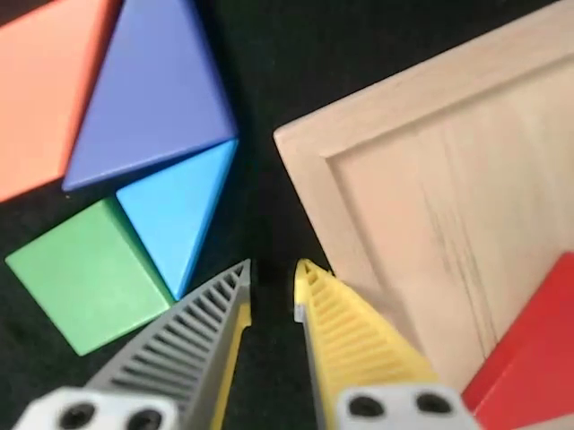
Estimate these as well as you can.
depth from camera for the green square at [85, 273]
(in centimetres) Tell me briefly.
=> Roughly 11.2cm.
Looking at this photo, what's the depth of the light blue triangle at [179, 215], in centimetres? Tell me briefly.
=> It's about 10.7cm away.
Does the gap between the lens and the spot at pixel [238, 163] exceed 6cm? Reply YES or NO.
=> YES
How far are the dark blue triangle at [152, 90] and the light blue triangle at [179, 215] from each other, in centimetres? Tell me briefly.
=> Looks like 3.2cm.
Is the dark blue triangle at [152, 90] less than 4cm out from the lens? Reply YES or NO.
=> NO
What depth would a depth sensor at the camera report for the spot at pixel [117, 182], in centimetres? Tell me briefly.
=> 10.8cm, roughly.
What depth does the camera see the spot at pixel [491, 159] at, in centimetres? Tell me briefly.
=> Roughly 10.1cm.
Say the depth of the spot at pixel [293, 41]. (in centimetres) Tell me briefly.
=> Somewhere near 9.7cm.
